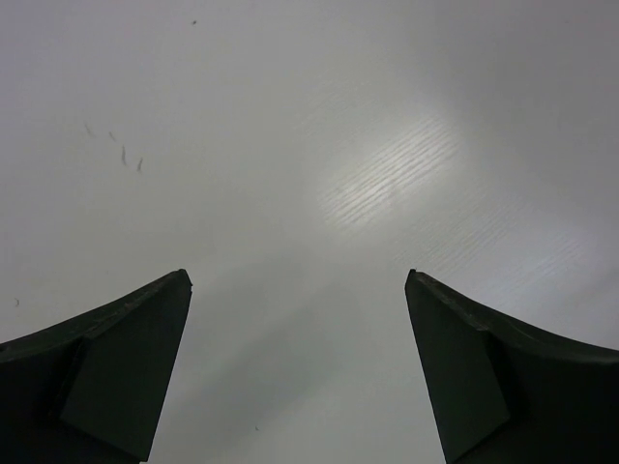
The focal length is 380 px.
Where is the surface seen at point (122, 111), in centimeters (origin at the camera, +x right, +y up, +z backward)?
(-17.4, 11.0, -34.3)

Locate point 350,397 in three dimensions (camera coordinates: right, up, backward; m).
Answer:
(0.034, -0.148, -0.338)

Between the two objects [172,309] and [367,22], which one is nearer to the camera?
[172,309]

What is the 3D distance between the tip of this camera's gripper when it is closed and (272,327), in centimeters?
20.4

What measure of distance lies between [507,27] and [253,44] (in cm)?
23.4

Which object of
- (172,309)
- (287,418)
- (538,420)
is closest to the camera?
(538,420)

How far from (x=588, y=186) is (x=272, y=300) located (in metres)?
0.31

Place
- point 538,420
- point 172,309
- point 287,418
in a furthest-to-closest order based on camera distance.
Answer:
point 287,418 > point 172,309 > point 538,420

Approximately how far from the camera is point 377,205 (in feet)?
1.12

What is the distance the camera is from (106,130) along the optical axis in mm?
343

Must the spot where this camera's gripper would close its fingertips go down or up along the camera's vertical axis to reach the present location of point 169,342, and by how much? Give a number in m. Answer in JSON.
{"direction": "down", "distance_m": 0.020}

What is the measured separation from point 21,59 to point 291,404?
399mm

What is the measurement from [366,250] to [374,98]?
0.14m

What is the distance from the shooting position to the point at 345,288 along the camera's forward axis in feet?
1.12

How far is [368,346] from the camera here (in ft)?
1.11

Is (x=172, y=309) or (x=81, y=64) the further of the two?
(x=81, y=64)

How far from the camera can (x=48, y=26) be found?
1.131ft

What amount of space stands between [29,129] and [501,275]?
1.475 ft

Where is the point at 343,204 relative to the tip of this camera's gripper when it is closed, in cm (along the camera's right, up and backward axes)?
(3.4, 4.4, -19.3)

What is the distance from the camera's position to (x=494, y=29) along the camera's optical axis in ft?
1.14

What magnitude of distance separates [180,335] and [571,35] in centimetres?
41.8

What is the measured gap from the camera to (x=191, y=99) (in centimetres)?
34.4

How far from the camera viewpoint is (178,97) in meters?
0.34

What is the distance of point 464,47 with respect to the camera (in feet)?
1.14

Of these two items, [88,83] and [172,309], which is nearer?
[172,309]

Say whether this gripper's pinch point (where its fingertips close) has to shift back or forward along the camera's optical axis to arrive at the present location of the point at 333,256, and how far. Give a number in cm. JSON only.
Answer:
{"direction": "forward", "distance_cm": 19.2}

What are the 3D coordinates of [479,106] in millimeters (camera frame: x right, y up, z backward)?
(152, 115, -345)
